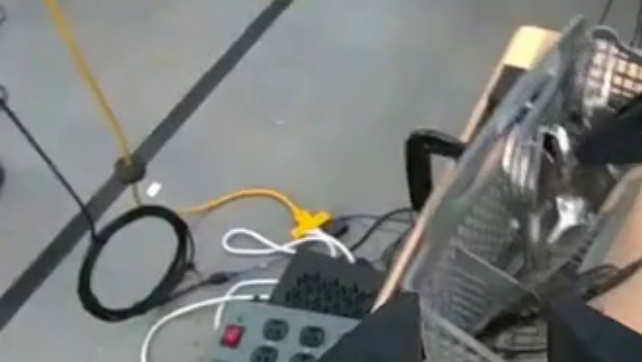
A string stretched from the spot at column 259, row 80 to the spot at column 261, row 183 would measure 43 cm.
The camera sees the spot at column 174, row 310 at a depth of 160 cm.
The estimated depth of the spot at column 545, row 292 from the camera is 43 cm.
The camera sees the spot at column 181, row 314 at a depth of 159 cm.
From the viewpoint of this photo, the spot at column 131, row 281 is 164 cm away.
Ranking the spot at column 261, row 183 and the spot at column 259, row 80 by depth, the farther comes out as the spot at column 259, row 80.
